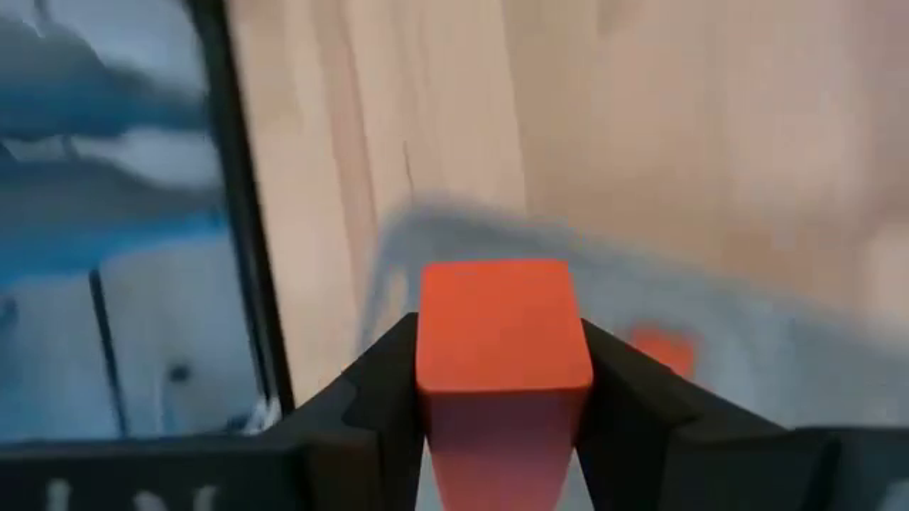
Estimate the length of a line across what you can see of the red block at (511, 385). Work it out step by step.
Physical size ~ 2.8 cm
Endpoints: (416, 385), (591, 385)
Size in the image = 591 - 416 = 175 px
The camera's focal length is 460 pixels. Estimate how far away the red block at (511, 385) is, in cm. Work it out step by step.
Distance from the camera = focal length * physical size / size in the image = 460 * 2.8 / 175 = 7.4 cm
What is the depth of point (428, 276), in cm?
8.8
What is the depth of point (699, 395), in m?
0.065
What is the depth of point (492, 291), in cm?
8.5
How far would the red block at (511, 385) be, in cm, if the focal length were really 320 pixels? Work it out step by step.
Distance from the camera = focal length * physical size / size in the image = 320 * 2.8 / 175 = 5.1 cm
